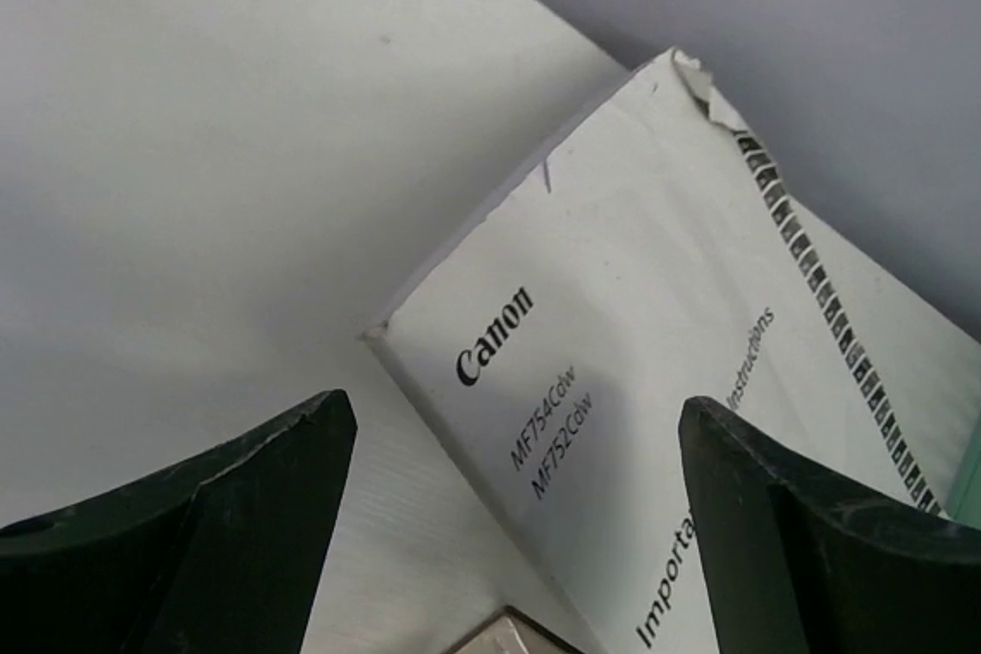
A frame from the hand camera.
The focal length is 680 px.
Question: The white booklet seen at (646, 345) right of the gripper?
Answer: yes

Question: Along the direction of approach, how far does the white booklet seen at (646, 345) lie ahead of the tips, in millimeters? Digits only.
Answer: 32

